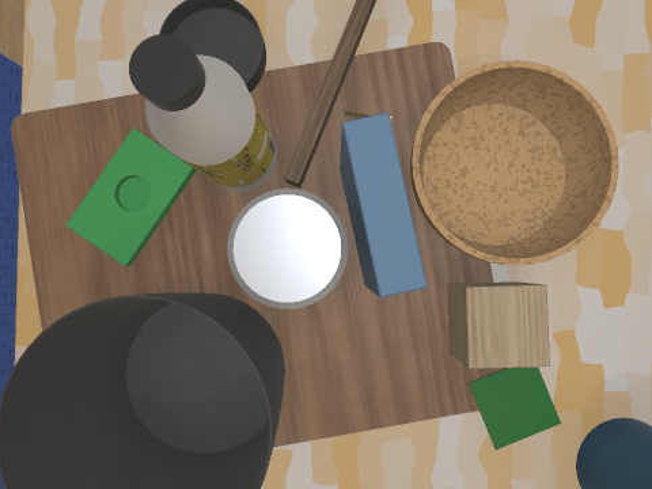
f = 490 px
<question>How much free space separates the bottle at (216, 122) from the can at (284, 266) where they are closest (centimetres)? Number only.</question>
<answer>3</answer>
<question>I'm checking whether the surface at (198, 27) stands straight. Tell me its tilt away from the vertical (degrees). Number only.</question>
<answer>90</answer>
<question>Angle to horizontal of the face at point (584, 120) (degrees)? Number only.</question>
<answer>83</answer>
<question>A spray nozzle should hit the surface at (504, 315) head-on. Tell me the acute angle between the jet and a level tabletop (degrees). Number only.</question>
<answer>90</answer>
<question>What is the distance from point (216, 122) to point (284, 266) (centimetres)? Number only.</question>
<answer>8</answer>
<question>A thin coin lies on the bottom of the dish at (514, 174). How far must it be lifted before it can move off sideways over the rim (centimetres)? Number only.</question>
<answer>5</answer>
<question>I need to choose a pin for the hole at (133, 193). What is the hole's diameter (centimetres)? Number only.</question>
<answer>3</answer>
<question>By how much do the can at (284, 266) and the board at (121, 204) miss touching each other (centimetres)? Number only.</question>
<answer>7</answer>
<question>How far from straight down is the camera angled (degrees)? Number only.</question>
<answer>2</answer>
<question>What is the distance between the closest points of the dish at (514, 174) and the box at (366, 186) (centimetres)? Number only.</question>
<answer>2</answer>
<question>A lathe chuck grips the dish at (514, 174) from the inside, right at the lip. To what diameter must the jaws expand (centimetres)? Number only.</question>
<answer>13</answer>
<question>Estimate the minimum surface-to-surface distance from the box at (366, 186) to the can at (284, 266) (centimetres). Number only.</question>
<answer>1</answer>
